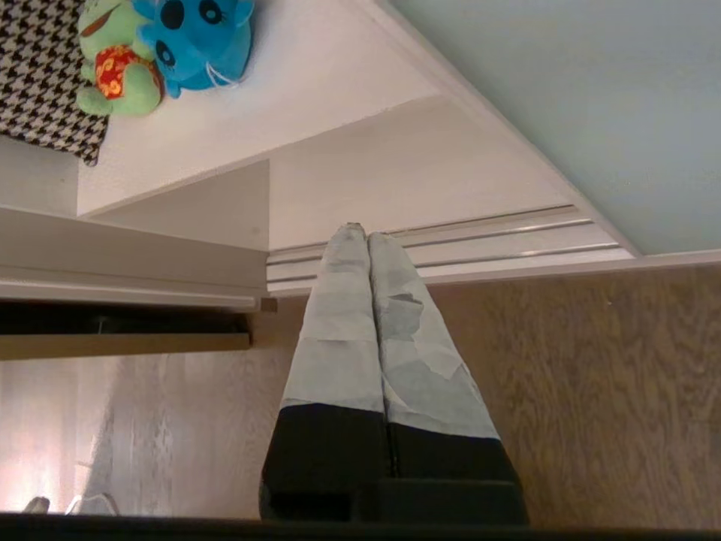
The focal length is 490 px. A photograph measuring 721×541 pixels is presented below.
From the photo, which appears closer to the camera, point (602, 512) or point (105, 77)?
point (105, 77)

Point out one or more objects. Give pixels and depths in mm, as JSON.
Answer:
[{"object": "wooden floor", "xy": [625, 391], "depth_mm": 805}]

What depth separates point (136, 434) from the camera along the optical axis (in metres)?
1.531

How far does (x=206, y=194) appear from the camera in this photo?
0.992m

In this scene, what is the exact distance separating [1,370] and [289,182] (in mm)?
2030

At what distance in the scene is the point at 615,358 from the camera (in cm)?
81.7

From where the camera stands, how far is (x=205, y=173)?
58.6cm

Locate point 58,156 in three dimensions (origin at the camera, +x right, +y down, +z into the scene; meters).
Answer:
(-0.498, -0.188, 0.749)

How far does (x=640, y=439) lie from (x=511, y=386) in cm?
20.5

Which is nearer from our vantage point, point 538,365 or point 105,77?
point 105,77

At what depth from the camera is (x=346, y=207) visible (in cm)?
103.6

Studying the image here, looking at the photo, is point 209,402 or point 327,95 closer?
point 327,95

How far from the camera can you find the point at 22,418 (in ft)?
6.665

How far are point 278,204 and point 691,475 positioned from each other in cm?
91.8

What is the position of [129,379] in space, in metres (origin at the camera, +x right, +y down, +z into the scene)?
(-0.792, 0.371, 1.580)

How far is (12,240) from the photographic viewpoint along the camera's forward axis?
704 mm

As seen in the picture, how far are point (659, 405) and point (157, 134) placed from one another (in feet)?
2.801

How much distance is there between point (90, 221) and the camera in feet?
2.619
